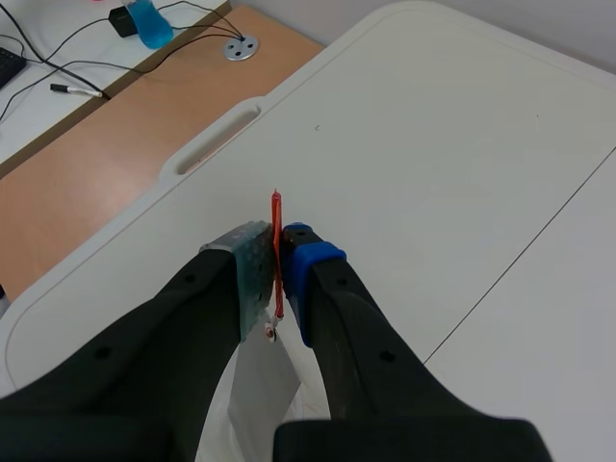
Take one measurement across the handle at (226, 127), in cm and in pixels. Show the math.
True size ≈ 13.0 cm
Edge pixels: (162, 178), (263, 99)
Size in pixels = sqrt((263 - 162)^2 + (178 - 99)^2) = 128 px
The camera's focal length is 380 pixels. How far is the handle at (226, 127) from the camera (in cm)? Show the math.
Distance = focal length * true size / size in pixels = 380 * 13.0 / 128 = 38.6 cm
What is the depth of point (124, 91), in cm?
76.5
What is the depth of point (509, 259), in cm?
28.5
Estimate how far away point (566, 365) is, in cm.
24.8
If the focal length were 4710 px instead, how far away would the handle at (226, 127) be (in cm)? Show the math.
Distance = focal length * true size / size in pixels = 4710 * 13.0 / 128 = 478.4 cm
